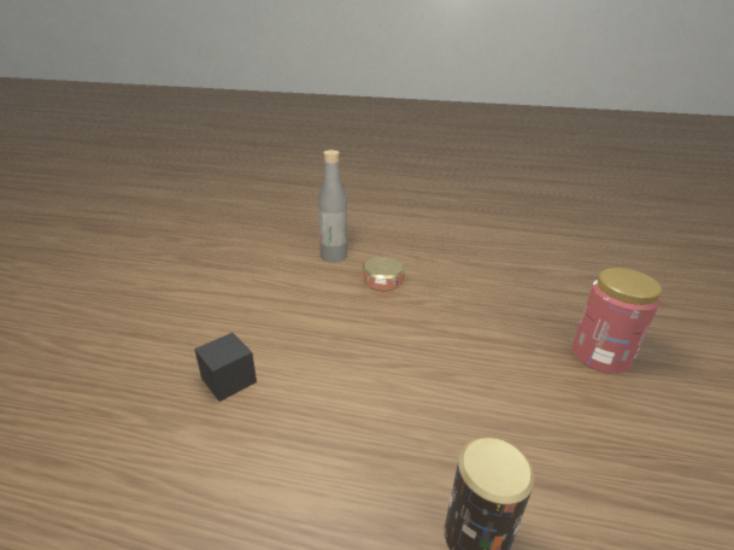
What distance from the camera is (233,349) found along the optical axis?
60.4 cm

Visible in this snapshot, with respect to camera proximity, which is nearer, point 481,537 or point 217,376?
point 481,537

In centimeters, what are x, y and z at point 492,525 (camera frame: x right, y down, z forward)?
(11.0, 21.9, 37.7)

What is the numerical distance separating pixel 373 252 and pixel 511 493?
67.5 centimetres

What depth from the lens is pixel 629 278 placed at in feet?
2.071

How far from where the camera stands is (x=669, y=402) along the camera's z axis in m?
0.618

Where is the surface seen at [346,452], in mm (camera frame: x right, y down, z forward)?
(-26, 220, 533)

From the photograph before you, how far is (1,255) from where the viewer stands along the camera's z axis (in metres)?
0.938

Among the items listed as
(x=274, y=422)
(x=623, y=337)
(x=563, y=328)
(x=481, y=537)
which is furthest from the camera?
(x=563, y=328)

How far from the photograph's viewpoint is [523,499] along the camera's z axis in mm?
364

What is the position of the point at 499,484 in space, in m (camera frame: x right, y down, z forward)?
(0.114, 0.179, 0.370)

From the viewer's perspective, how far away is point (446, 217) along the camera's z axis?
3.825 feet

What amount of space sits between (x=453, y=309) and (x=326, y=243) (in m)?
0.305

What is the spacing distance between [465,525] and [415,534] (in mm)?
81

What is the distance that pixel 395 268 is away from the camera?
857 mm

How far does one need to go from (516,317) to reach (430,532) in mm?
434

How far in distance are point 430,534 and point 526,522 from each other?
105mm

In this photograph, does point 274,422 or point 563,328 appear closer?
point 274,422

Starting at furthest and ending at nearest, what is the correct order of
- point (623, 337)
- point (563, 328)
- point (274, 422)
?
1. point (563, 328)
2. point (623, 337)
3. point (274, 422)

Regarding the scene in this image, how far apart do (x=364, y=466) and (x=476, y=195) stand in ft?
3.218

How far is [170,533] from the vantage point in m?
0.444

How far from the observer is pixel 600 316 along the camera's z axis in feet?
2.065
